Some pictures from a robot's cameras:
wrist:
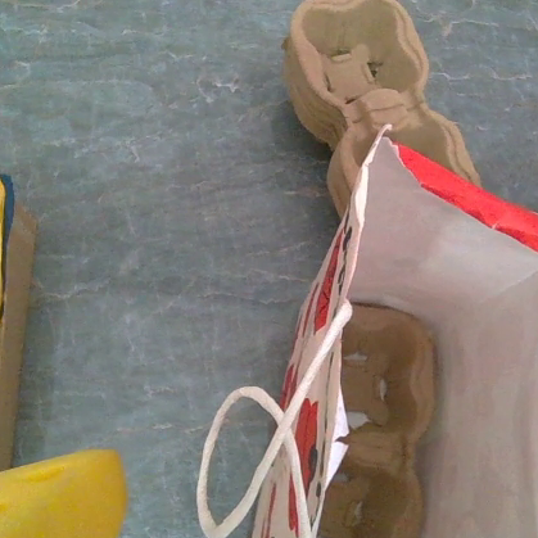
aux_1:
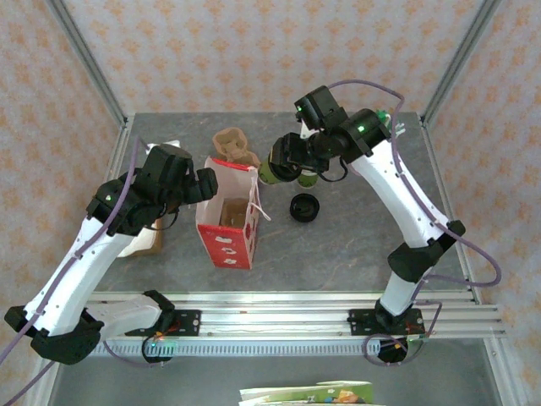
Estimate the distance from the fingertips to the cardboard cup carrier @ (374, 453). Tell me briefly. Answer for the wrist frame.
Roughly 0.291m.

